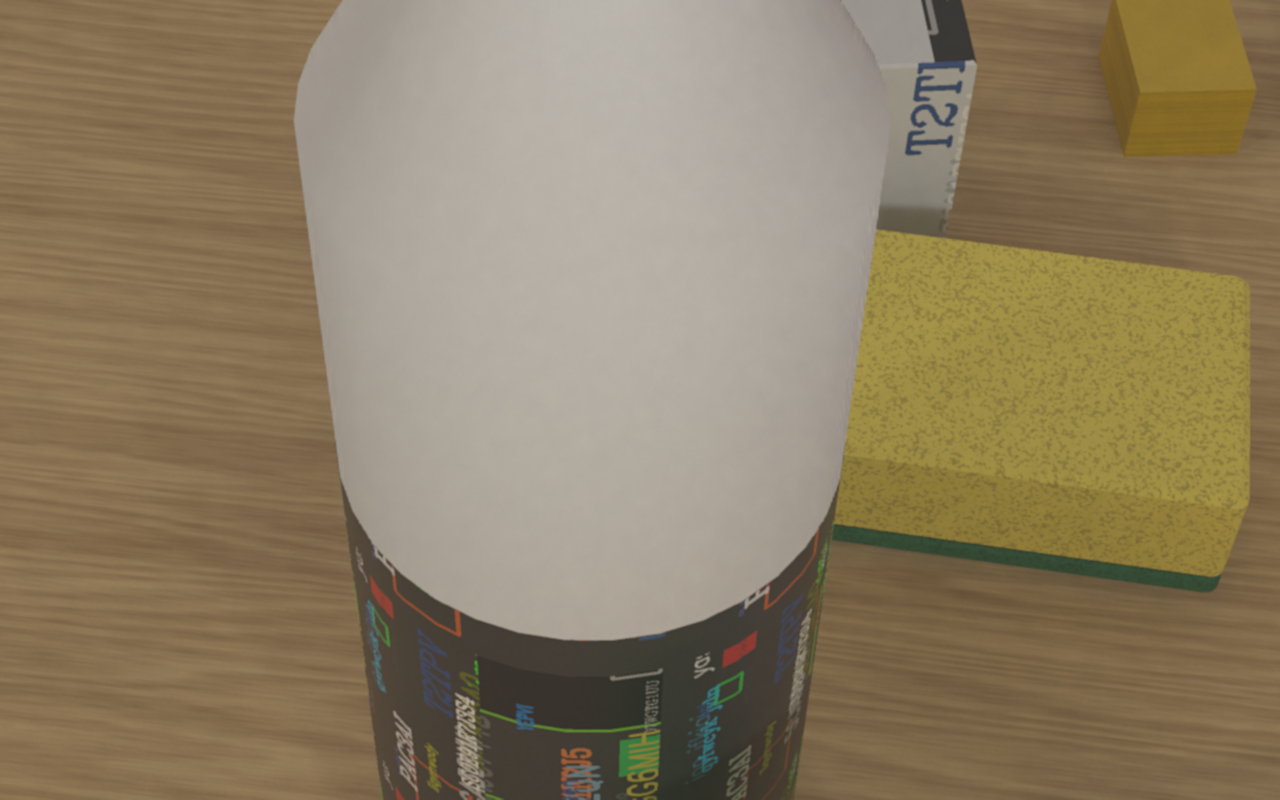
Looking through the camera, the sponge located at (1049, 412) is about 0.569 m away.
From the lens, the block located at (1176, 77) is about 0.658 m away.
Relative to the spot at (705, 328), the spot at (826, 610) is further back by 0.246 m.
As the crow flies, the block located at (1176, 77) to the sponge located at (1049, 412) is 0.137 m.
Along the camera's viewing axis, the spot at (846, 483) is 0.571 m out.
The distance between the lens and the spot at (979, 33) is 0.705 m.
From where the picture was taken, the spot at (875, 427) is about 0.565 m away.
